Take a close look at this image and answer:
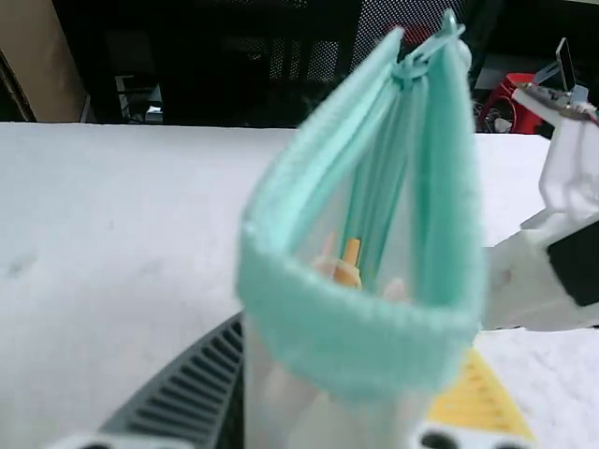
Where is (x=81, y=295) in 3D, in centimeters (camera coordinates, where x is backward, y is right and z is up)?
(-30.7, -15.8, -4.9)

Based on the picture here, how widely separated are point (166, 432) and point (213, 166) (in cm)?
37.4

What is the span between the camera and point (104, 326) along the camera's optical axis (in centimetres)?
28.9

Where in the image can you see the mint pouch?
(359, 317)

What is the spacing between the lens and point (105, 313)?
0.972ft

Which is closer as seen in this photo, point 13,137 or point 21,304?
point 21,304

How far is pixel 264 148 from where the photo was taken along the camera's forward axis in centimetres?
46.4

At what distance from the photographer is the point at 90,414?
245 mm

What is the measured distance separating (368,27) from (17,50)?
864 millimetres

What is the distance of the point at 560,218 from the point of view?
6.80 inches

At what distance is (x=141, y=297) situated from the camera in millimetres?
308

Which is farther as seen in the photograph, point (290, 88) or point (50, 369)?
point (290, 88)

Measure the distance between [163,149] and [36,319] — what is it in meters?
0.220

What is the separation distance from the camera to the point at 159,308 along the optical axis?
302mm

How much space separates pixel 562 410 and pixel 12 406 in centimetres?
34.5

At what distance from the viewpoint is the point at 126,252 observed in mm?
340

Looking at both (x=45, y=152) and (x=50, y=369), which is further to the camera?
(x=45, y=152)

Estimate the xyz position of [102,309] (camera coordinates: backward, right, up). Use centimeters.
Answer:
(-29.9, -13.9, -5.7)
